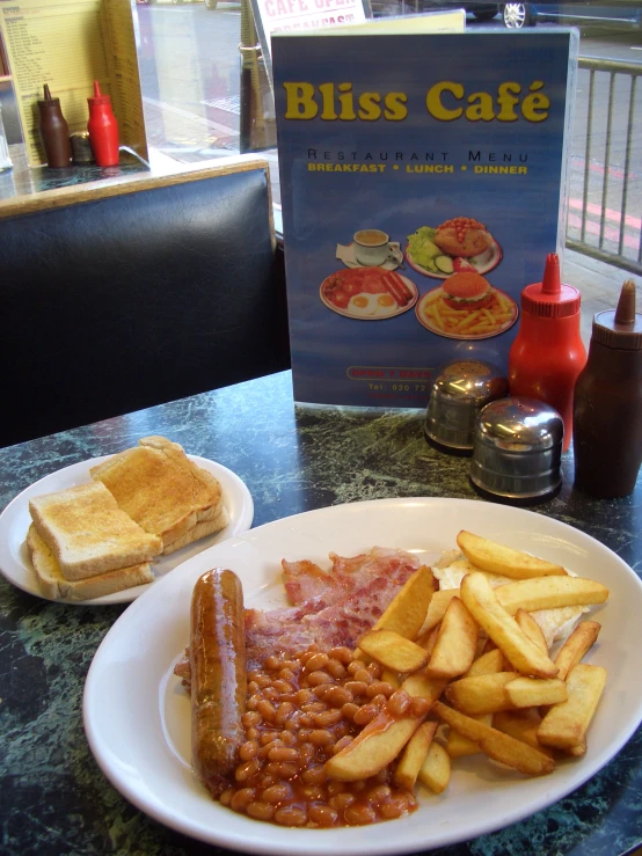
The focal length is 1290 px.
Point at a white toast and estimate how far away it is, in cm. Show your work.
Position in the image: (161, 489)
Opposite edges: (109, 459), (221, 526)
Size in pixels = √((221 - 109)² + (526 - 459)²) = 131 px
True size ≈ 9.3 cm
Depth = focal length × true size / size in pixels = 1290 × 9.3 / 131 = 91.6 cm
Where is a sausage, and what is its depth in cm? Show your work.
Position in the image: (218, 675)
Opposite edges: (216, 794), (218, 569)
Size in pixels = √((218 - 216)² + (794 - 569)²) = 225 px
True size ≈ 12.6 cm
Depth = focal length × true size / size in pixels = 1290 × 12.6 / 225 = 72.2 cm
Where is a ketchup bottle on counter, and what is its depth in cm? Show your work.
Position in the image: (548, 345)
Opposite edges: (548, 255), (562, 450)
Size in pixels = √((562 - 548)² + (450 - 255)²) = 196 px
True size ≈ 13.9 cm
Depth = focal length × true size / size in pixels = 1290 × 13.9 / 196 = 91.5 cm
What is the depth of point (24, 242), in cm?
128.4
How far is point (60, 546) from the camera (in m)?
0.840
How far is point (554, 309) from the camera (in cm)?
90.2
